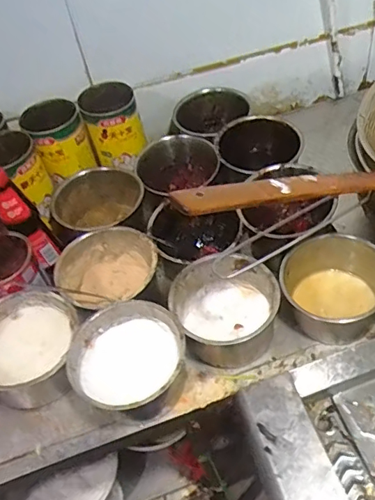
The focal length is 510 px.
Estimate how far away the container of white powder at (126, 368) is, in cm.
71.5
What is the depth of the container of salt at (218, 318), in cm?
76.0
